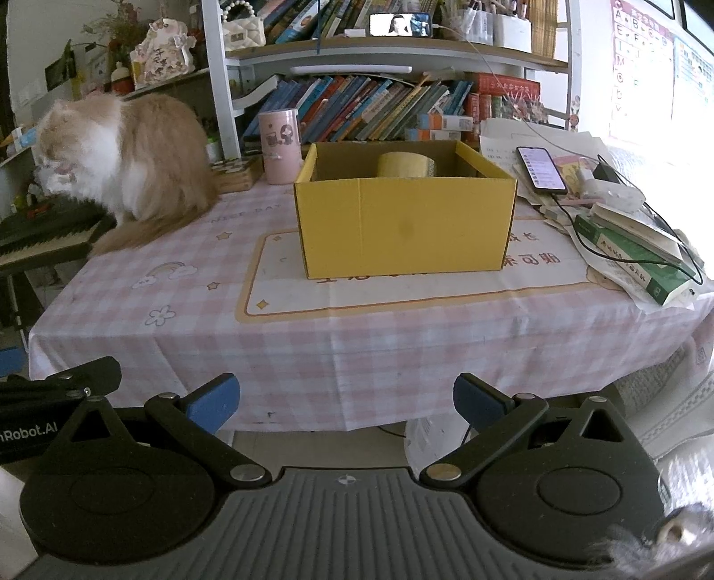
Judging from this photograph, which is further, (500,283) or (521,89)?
(521,89)

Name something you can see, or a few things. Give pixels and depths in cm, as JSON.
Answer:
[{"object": "phone", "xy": [541, 170], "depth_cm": 55.8}, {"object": "fluffy cream cat", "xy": [130, 165], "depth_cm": 46.6}, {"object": "yellow cardboard box", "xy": [406, 223], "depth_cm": 34.5}, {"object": "pink cylindrical holder", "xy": [280, 146], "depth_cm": 64.3}]

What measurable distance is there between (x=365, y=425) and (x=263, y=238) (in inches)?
11.99

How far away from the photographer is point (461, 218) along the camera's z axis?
34.0cm

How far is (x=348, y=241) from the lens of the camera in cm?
35.9

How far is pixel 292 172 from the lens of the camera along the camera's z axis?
684 millimetres

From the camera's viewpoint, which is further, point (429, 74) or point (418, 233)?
point (429, 74)

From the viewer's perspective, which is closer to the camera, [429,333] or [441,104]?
[429,333]

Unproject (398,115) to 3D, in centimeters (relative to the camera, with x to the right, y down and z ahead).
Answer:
(14.6, -48.6, 79.6)

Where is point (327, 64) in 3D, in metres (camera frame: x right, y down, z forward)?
(-0.047, -0.652, 0.773)

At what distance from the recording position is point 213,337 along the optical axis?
33.0 cm

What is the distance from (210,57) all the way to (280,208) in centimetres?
47.1

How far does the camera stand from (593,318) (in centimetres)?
32.5

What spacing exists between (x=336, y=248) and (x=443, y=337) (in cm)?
14.9

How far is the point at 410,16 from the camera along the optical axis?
58.9cm

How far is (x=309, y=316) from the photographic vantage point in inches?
13.42

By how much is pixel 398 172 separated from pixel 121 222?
20.78 inches

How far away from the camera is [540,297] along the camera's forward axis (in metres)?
0.339
